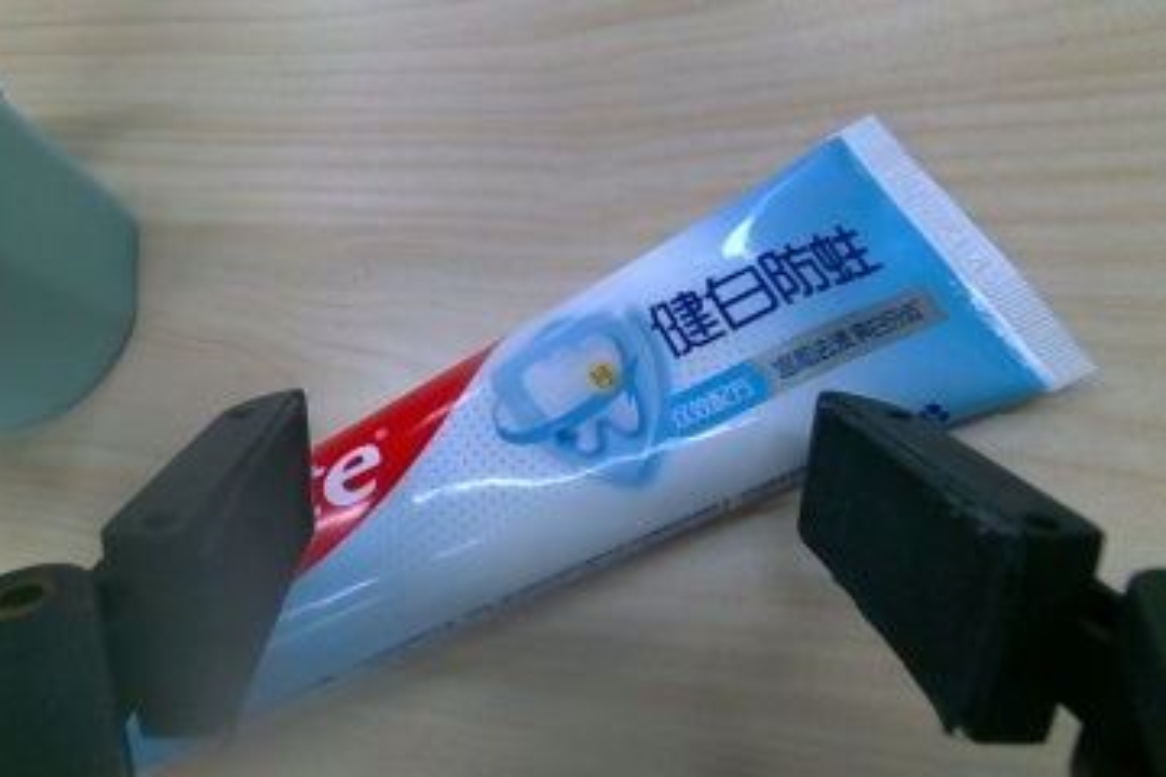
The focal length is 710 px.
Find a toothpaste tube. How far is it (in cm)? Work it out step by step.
Position in the image: (623, 422)
Endpoints: (573, 298), (668, 532)
Size in pixels = √((668 - 573)² + (532 - 298)²) = 253 px
Actual size ≈ 4.3 cm
Distance from the camera = focal length · actual size / size in pixels = 710 · 4.3 / 253 = 12.1 cm
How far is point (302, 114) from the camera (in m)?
0.18
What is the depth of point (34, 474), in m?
0.17
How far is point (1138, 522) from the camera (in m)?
0.11
